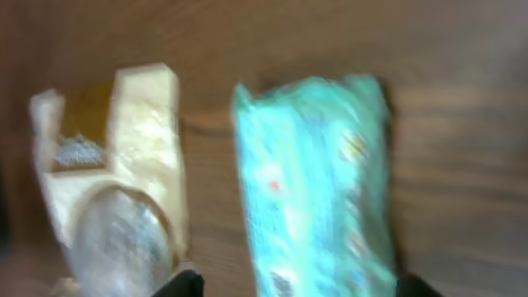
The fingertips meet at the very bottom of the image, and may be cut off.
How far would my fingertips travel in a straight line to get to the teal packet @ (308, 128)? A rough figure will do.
The fingertips are 3 inches from the teal packet.
